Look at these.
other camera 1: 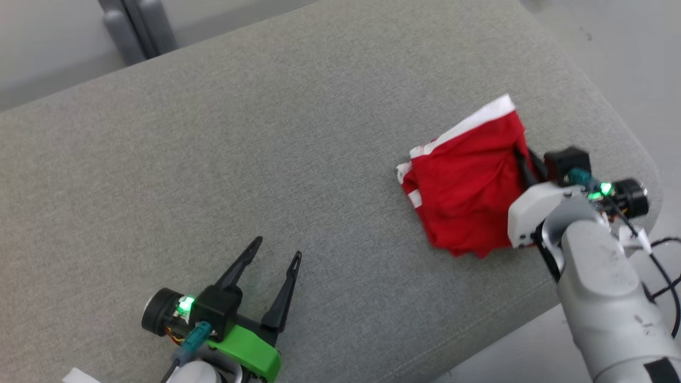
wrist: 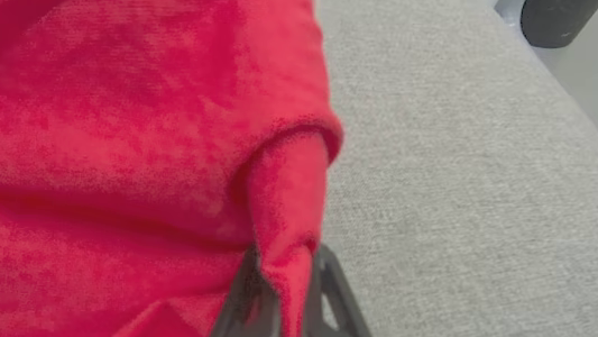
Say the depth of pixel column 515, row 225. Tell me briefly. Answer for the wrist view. Close to 23.7 cm.
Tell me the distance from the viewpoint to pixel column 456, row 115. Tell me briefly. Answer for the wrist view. Depth: 27.8 cm.
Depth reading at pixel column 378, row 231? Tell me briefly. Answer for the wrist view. 21.1 cm from the camera.
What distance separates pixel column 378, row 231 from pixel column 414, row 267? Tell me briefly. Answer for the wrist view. ~1.9 cm
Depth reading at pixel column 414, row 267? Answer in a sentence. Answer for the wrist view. I'd say 20.5 cm.
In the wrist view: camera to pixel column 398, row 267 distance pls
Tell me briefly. About 20.3 cm from the camera.
